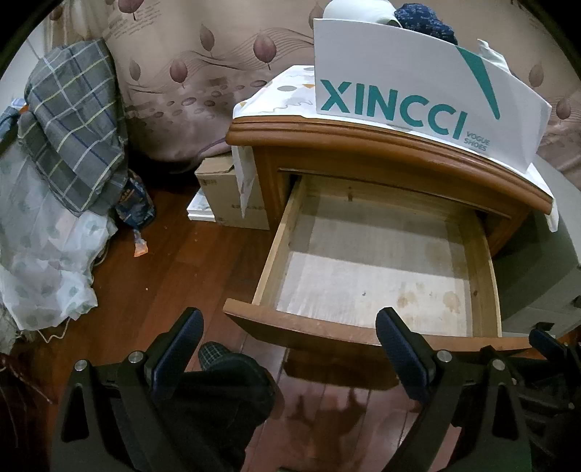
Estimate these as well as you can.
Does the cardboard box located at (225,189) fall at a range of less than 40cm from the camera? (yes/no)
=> no
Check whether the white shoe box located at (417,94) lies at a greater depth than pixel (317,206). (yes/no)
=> no
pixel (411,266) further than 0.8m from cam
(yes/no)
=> no
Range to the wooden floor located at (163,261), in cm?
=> 71.5cm
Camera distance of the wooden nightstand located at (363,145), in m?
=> 0.201m
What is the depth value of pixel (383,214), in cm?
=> 41.3cm
